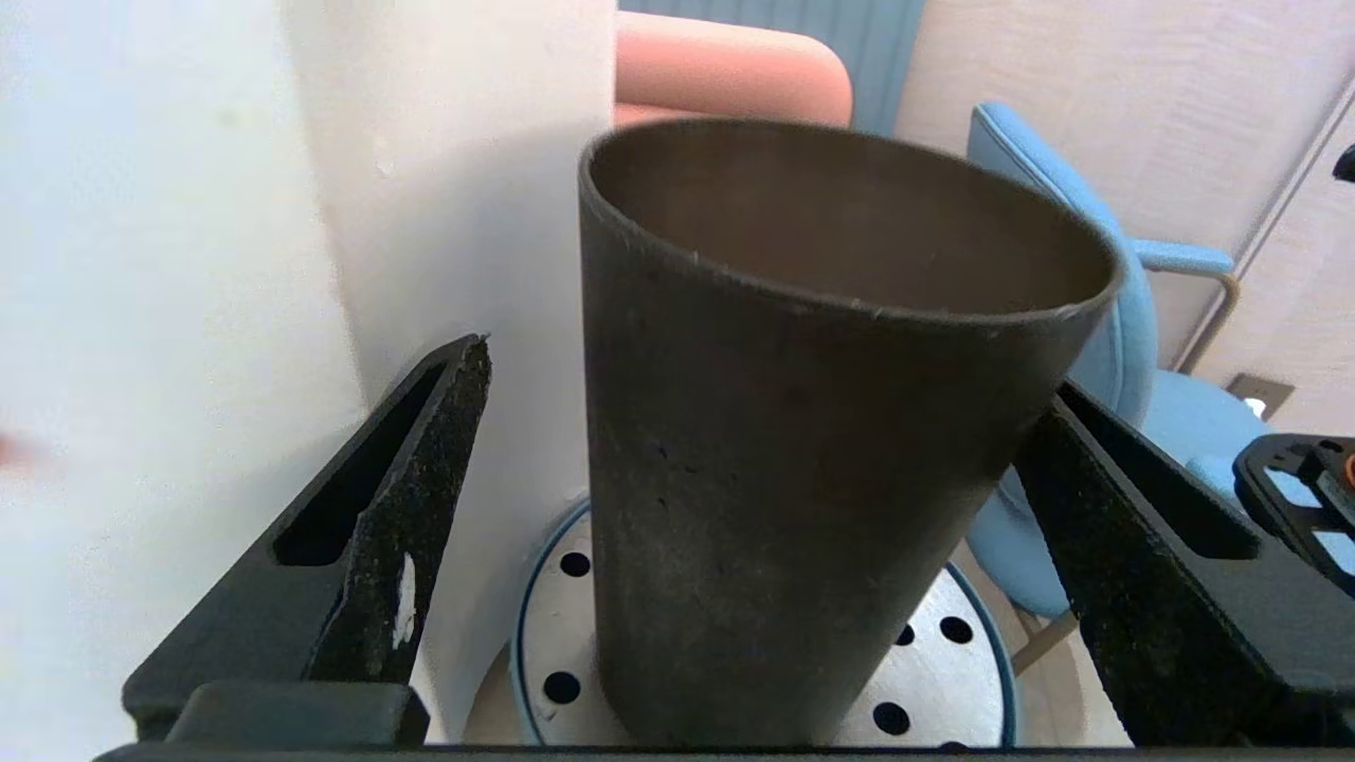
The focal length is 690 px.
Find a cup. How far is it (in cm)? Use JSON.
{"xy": [805, 455], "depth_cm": 8.9}
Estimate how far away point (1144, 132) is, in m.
0.972
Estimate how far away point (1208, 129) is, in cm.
95.5
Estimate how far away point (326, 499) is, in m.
0.092
